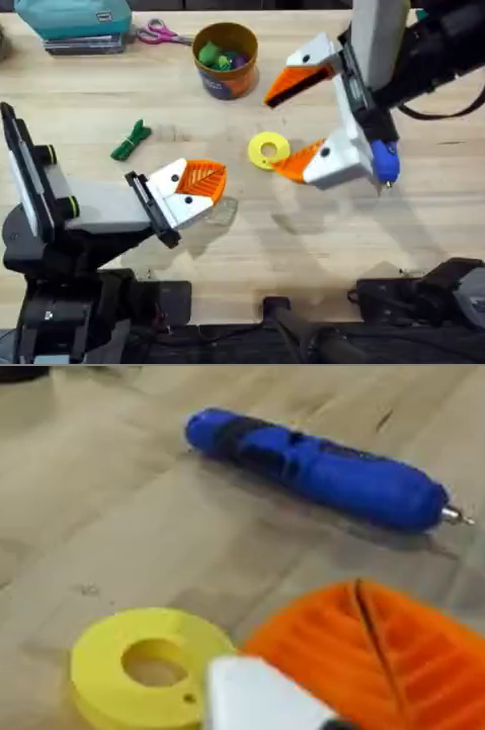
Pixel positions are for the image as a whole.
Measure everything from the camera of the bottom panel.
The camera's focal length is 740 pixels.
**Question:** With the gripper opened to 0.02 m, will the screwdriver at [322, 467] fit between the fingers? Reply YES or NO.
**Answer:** NO.

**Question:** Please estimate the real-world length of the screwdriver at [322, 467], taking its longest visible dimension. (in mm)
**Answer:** It comes to about 221 mm.

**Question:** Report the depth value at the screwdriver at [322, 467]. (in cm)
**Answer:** 53.2 cm.

